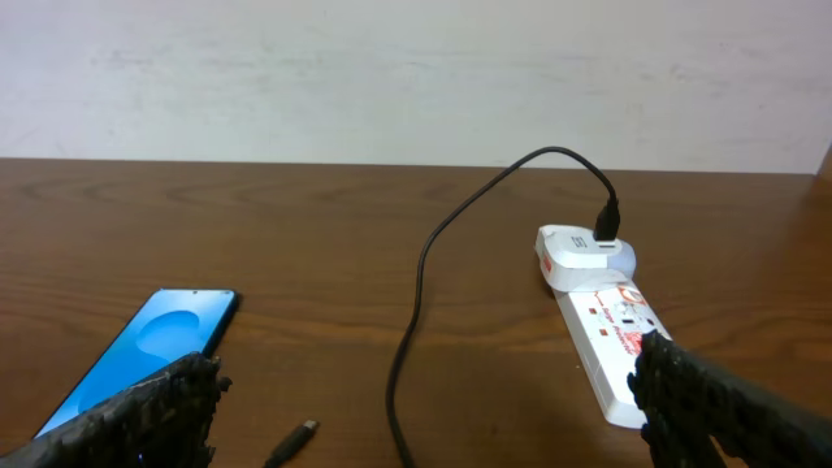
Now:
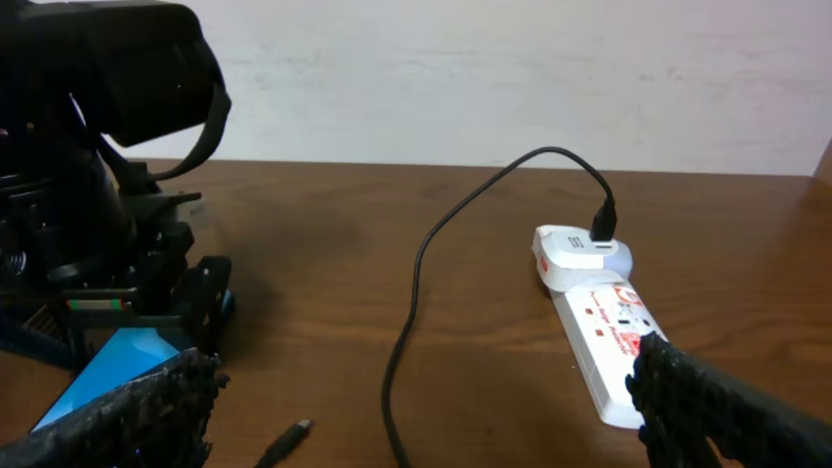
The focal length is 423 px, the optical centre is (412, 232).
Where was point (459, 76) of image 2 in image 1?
[460, 76]
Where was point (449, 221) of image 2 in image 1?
[451, 222]
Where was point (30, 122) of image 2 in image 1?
moved
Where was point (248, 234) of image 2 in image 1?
[251, 236]
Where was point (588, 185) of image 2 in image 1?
[591, 184]
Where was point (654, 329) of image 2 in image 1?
[657, 328]
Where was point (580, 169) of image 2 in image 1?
[583, 169]
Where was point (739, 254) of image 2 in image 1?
[742, 252]
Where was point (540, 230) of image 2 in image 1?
[543, 230]
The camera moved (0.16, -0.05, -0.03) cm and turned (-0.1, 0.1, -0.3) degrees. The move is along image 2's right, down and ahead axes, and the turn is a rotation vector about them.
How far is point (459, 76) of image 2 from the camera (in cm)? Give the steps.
Same point in image 1: (460, 76)
Lens distortion: small
Corrected for the turn = (460, 76) rotated by (0.1, -0.1, 0.3) degrees = (460, 75)
Shift in x = 460 - 459 = 1 px, too small to triangulate
Depth by eye: about 54.2 cm
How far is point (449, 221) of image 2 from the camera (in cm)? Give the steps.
Same point in image 1: (451, 222)
Lens distortion: small
Corrected for the turn = (451, 222) rotated by (0.1, -0.1, 0.3) degrees = (450, 221)
Shift in x = 450 - 449 = 1 px, too small to triangulate
Depth by eye: about 47.9 cm
